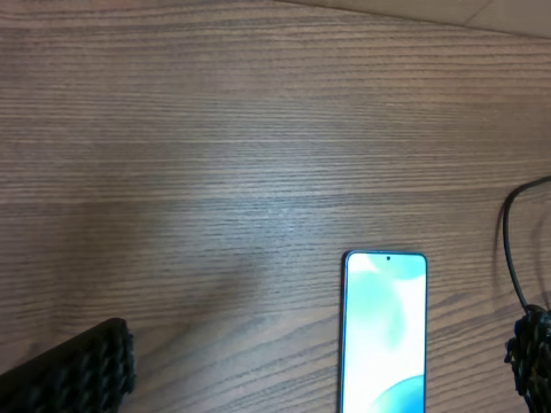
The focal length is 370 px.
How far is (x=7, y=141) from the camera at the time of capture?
0.264 metres

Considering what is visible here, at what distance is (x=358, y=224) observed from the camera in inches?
12.15

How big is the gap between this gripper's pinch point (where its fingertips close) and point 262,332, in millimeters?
202

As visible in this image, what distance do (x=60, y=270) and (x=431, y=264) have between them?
0.943 ft

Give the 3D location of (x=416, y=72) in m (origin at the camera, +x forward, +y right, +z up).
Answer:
(0.332, 0.130, 0.124)

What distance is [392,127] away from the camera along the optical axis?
32.2 centimetres

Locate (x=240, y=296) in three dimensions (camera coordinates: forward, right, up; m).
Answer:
(0.285, -0.025, -0.068)

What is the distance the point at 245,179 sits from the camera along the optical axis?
0.293m

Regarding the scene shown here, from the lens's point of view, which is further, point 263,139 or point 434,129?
point 434,129

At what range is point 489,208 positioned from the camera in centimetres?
33.7

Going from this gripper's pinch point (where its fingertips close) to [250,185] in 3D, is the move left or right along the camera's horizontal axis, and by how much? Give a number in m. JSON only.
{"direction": "left", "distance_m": 0.027}

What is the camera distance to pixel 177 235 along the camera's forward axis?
0.919ft

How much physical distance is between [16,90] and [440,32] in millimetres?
350

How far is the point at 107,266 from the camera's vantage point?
0.269 meters

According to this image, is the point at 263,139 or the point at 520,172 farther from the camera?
the point at 520,172

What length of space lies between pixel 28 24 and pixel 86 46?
3.7cm

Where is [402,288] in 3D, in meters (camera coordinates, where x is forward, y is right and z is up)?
(0.302, 0.106, -0.069)

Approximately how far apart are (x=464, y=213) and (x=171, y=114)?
0.267 metres

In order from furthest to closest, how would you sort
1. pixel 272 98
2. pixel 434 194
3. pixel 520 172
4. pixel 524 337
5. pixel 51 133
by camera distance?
1. pixel 520 172
2. pixel 434 194
3. pixel 272 98
4. pixel 51 133
5. pixel 524 337

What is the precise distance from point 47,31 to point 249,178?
0.564 ft

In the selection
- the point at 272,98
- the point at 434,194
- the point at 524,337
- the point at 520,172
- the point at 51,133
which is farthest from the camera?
the point at 520,172

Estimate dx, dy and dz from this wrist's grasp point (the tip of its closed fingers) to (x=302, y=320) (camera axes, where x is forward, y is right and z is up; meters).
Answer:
(0.198, 0.013, -0.056)

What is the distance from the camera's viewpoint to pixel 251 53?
0.303m

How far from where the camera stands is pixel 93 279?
26.7 centimetres

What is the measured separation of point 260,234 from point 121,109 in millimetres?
135

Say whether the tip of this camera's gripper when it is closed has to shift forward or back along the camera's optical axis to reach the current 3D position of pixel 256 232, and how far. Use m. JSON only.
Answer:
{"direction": "forward", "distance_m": 0.197}

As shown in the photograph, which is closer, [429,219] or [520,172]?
[429,219]
